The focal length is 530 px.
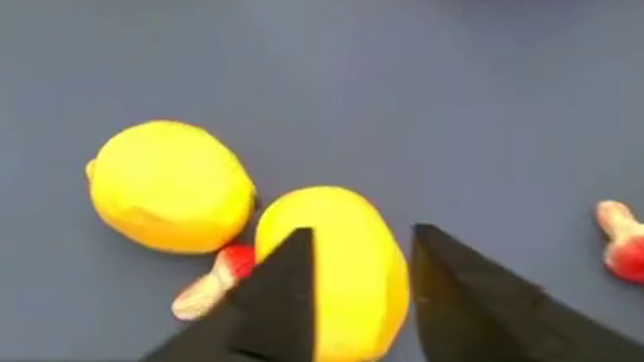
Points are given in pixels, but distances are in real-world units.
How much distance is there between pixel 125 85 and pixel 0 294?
0.123 metres

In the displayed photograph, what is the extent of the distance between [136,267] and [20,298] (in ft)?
0.156

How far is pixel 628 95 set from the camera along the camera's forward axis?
11.30 inches

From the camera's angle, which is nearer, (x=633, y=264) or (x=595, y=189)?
(x=633, y=264)

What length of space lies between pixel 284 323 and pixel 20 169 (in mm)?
230

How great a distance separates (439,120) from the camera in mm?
275

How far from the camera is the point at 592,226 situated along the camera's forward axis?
240 mm

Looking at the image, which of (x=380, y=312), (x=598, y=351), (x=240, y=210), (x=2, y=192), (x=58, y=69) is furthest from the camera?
(x=58, y=69)

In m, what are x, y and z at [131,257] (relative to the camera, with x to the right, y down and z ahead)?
(-0.081, 0.033, 0.226)

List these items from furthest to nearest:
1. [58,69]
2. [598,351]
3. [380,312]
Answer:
[58,69] > [380,312] > [598,351]

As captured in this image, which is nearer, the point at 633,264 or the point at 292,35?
the point at 633,264

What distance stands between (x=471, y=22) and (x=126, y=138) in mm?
217

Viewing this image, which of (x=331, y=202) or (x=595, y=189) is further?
(x=595, y=189)

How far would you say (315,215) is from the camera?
7.30 inches

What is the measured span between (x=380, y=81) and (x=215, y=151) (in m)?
0.118

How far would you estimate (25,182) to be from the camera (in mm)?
247

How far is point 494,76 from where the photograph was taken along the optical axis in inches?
11.56

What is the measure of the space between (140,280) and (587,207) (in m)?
0.200

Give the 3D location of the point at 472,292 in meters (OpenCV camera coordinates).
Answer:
(0.021, 0.015, 0.075)

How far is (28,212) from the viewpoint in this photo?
23.8cm

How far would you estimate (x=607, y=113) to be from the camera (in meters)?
0.280

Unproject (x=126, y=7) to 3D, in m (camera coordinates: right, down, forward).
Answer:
(-0.122, -0.108, 0.325)

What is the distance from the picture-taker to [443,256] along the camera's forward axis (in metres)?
0.089
